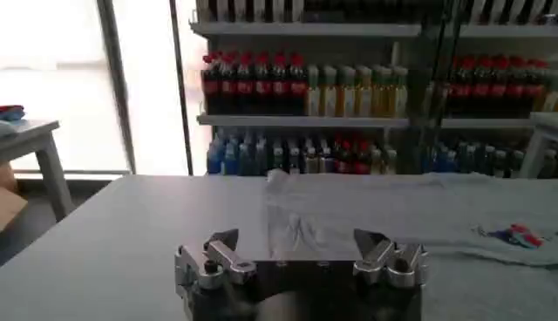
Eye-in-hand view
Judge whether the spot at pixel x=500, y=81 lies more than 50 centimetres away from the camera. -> yes
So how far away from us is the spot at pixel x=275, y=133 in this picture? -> 144.3 centimetres
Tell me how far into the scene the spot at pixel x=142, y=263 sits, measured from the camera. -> 29.4 centimetres
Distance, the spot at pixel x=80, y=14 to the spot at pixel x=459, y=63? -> 204.3 centimetres
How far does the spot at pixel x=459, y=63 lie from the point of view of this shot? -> 119.7 centimetres
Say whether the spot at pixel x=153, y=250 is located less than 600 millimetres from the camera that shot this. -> yes
